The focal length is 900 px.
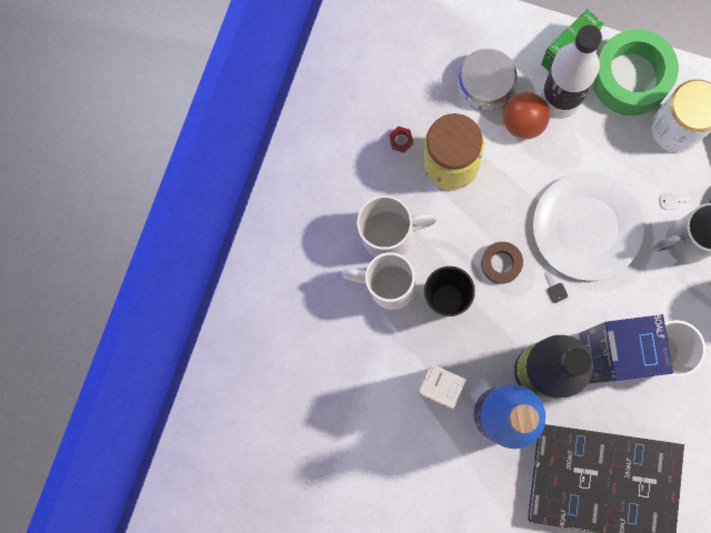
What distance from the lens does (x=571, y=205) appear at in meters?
1.288

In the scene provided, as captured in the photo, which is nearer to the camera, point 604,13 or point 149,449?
point 149,449

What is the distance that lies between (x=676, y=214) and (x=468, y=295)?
0.333 meters

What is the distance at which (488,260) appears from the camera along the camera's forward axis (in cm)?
127.0

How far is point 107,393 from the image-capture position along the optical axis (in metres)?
1.076

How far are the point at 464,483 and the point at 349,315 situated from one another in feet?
0.934

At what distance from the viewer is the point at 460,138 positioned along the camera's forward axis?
119.0 cm

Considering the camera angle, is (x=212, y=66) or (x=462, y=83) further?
(x=462, y=83)

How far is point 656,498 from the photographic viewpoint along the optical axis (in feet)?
3.915

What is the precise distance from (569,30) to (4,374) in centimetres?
137.4

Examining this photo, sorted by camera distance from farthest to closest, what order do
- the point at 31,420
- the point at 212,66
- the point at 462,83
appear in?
the point at 31,420, the point at 462,83, the point at 212,66

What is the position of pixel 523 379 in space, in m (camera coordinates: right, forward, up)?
(0.219, 1.166, -0.147)

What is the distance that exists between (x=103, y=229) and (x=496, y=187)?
101.1 cm

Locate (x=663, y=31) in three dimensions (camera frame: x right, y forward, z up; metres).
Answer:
(0.677, 1.955, 0.516)

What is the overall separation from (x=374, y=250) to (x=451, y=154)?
0.545 ft

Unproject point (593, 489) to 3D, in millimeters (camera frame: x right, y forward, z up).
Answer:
(320, 1201, -300)

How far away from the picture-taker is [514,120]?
1258mm

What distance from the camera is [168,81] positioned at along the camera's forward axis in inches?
79.55

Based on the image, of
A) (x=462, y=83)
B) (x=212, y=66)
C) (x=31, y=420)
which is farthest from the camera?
(x=31, y=420)

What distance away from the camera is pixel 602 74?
126.8 centimetres

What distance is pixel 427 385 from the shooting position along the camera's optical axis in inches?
42.84

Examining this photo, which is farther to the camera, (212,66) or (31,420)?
(31,420)

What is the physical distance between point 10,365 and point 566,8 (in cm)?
143.4
